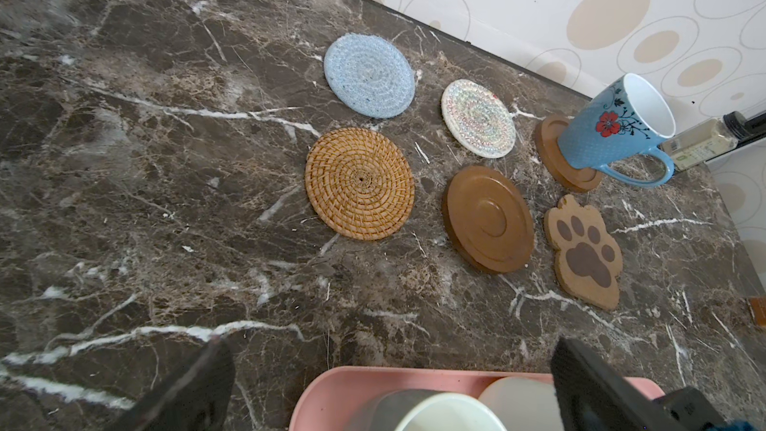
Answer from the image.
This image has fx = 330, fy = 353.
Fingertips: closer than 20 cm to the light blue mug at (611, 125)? no
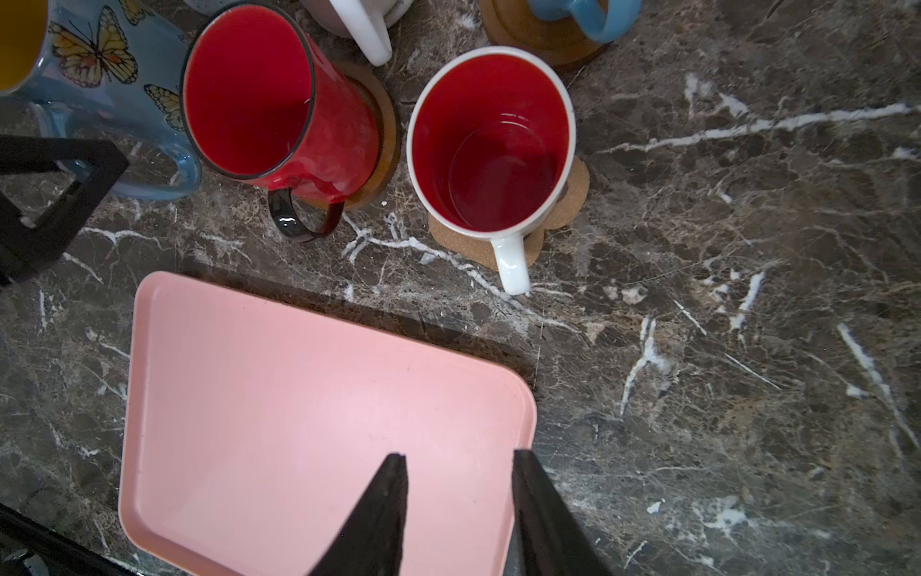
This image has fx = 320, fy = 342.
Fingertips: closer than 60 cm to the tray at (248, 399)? yes
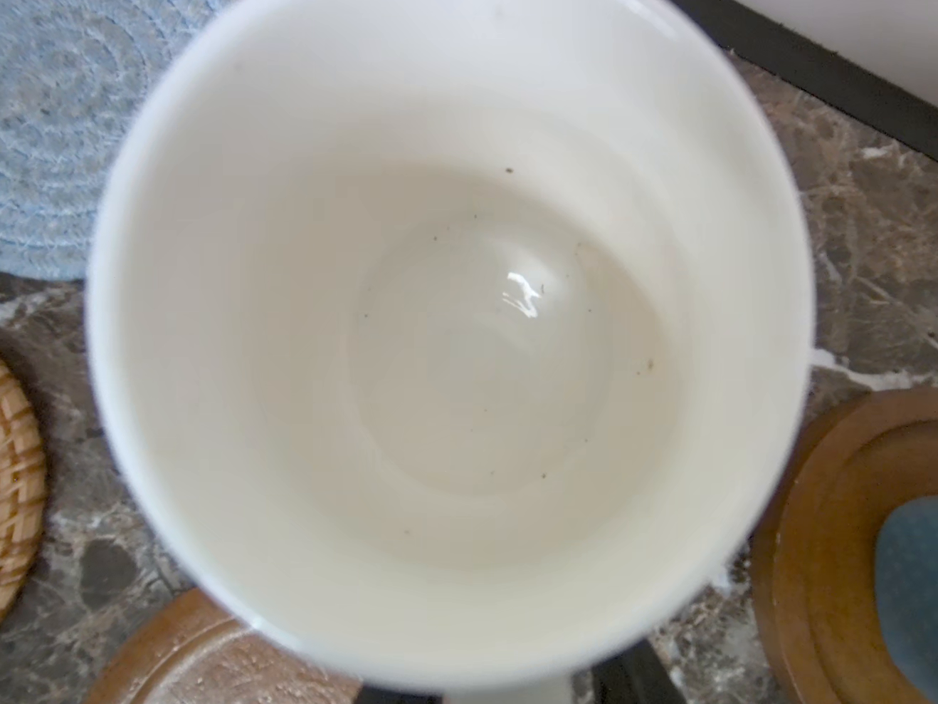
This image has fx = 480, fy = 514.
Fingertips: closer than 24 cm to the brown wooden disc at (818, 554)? yes
